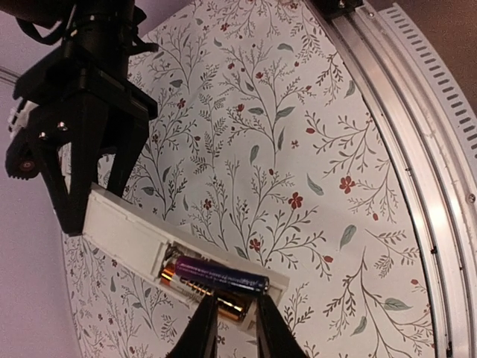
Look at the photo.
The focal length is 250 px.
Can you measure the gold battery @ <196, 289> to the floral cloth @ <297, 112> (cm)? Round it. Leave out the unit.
26
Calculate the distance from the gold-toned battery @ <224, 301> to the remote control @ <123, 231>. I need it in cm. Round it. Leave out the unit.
6
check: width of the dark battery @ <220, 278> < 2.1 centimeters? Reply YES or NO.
YES
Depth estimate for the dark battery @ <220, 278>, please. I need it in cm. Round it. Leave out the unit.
10
